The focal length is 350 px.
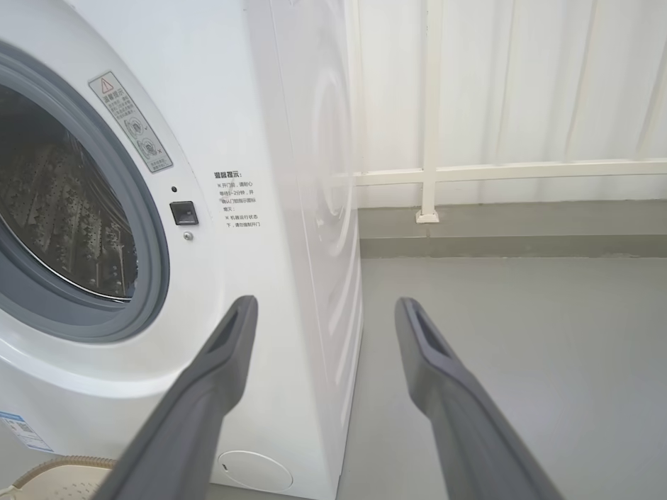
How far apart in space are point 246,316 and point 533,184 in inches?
54.41

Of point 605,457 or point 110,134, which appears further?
point 605,457

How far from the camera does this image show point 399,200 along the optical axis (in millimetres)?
1293

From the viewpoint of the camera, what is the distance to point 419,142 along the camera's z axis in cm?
116.9

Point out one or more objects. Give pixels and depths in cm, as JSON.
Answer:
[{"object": "white railing", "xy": [536, 168], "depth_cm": 110.5}]

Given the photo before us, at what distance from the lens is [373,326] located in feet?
2.804

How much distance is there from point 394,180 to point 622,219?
694 millimetres

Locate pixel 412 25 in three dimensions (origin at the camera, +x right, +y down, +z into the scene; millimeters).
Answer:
(223, -637, 1039)

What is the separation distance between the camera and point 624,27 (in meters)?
0.941

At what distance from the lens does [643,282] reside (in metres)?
0.901

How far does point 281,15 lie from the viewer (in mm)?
262

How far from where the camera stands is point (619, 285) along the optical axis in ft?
2.957

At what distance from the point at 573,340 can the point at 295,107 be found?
0.777 metres

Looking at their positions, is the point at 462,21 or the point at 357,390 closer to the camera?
the point at 357,390

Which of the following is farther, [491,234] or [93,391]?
[491,234]

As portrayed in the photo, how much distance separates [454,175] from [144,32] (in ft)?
3.469

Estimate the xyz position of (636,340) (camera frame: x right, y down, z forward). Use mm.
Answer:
(638, 190, 730)

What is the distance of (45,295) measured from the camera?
445mm
